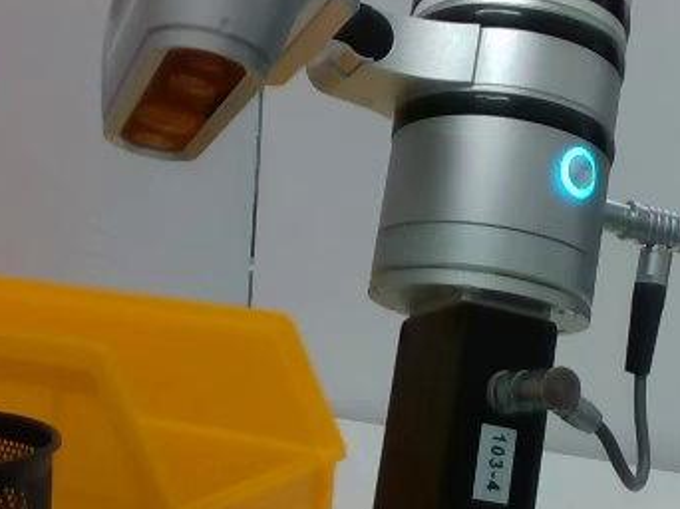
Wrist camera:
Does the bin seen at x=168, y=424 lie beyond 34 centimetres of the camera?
yep
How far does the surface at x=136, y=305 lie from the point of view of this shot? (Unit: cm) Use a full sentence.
The range from the camera to the surface at x=136, y=305 is 60.6 centimetres.
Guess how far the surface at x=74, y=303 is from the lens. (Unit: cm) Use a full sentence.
The surface at x=74, y=303 lies at roughly 62.3 centimetres from the camera.
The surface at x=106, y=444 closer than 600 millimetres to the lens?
yep
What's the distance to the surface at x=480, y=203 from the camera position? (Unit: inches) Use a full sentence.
The surface at x=480, y=203 has a depth from the camera of 13.0 inches.
